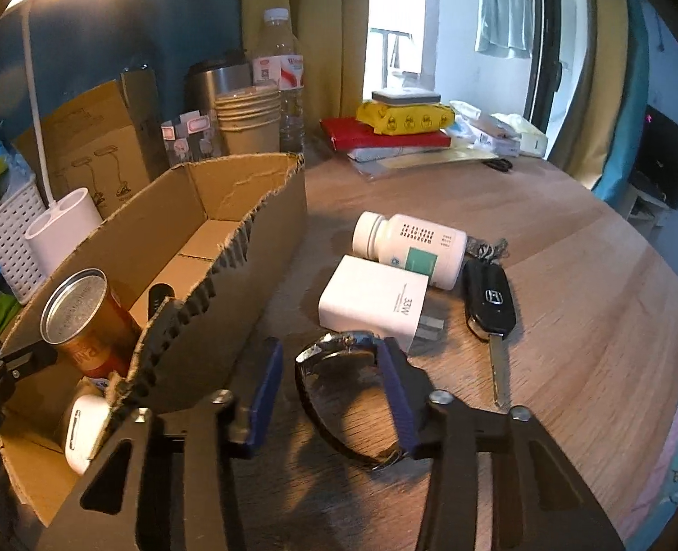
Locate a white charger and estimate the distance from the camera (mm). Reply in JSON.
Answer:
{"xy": [374, 297], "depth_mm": 154}

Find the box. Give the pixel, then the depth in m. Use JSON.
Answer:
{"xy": [225, 256], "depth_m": 0.114}

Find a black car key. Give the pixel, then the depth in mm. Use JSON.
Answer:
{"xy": [490, 303], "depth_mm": 163}

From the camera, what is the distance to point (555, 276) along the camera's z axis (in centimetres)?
20.0

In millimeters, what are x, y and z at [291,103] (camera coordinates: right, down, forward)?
(-60, -224, 310)

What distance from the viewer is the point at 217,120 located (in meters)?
0.24

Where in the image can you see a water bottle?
(283,75)

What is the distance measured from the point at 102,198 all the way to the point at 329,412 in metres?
0.32

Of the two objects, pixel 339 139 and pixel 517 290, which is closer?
pixel 517 290

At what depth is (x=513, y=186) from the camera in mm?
320

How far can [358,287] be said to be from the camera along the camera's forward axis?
160 millimetres

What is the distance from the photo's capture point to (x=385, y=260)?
7.33 inches

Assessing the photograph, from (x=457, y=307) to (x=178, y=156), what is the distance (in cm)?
28.7

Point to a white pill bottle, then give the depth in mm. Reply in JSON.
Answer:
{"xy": [410, 248], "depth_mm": 174}

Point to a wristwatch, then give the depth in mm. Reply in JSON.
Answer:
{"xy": [338, 340], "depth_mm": 126}

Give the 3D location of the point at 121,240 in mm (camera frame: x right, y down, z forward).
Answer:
(-162, -25, 161)

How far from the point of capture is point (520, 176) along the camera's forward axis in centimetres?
34.4

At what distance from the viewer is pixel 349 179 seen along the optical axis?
318 millimetres

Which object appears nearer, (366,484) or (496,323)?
(366,484)

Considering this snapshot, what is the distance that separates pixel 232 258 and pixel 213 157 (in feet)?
0.64

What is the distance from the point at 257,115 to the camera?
23.7cm

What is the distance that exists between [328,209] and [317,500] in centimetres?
24.1

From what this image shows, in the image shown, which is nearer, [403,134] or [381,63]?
[403,134]
